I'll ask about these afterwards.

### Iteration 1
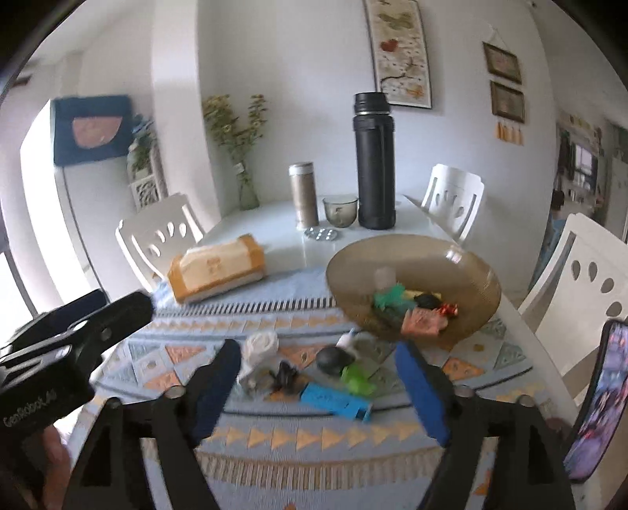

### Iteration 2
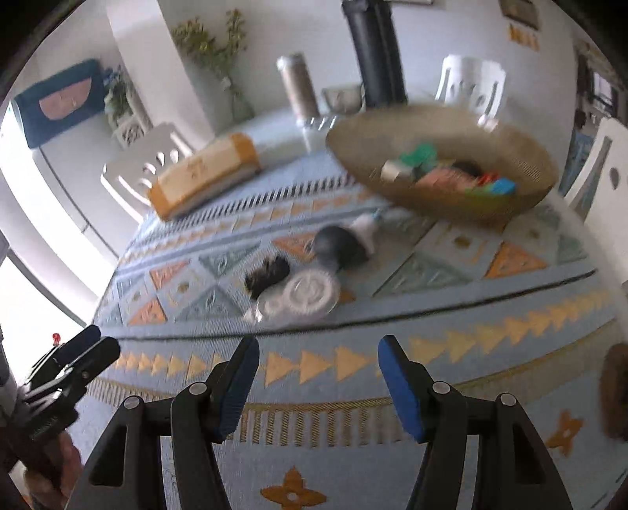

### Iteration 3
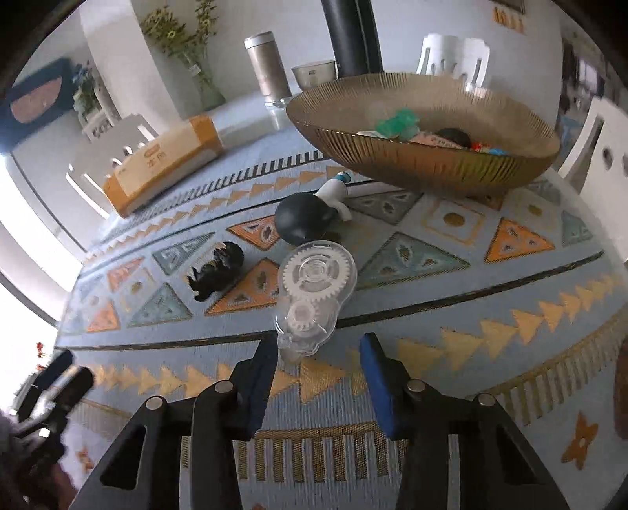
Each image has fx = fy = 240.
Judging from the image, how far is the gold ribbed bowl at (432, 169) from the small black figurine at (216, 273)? approx 15.0 centimeters
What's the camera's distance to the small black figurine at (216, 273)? Estimated at 15.5 centimeters.
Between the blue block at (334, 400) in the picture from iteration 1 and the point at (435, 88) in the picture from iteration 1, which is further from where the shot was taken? I think the point at (435, 88) in the picture from iteration 1.
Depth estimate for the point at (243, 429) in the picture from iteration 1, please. The depth is 22.1 centimeters.
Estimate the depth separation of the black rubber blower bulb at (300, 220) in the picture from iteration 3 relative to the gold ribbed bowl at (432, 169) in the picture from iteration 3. 3.1 centimeters, approximately.
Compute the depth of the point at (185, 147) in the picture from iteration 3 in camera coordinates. I'd say 26.7 centimeters.
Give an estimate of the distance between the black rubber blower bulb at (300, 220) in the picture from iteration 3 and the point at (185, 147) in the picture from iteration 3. Looks like 25.9 centimeters.
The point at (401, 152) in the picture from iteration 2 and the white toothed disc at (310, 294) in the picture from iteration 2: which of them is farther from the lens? The point at (401, 152) in the picture from iteration 2, by depth.
